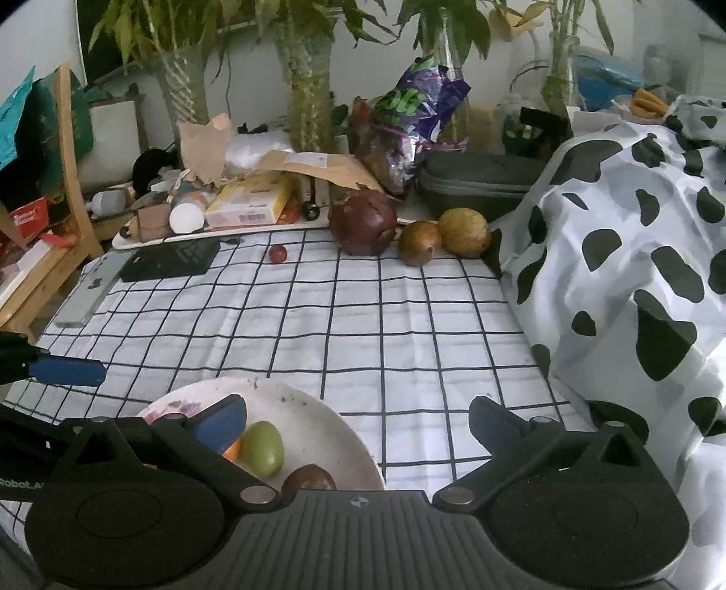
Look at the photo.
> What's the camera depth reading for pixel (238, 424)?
114 mm
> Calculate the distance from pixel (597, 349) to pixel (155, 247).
533 mm
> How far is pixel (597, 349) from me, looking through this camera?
219 mm
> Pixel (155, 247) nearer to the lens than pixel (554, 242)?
No
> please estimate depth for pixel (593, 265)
258 mm
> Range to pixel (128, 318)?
334 mm
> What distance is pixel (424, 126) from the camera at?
407 mm
